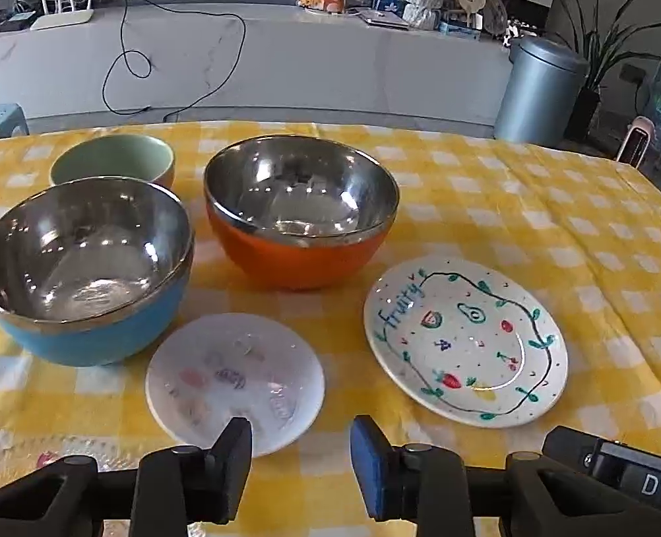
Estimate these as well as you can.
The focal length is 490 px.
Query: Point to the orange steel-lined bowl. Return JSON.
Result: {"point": [302, 211]}
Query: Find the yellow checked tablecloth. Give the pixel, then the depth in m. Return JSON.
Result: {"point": [533, 214], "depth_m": 0.46}
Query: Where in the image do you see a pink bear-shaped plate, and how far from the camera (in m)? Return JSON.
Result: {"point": null, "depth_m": null}
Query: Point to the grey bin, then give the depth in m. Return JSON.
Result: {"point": [539, 89], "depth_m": 1.38}
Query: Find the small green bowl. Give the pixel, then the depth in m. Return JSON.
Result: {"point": [114, 159], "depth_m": 0.36}
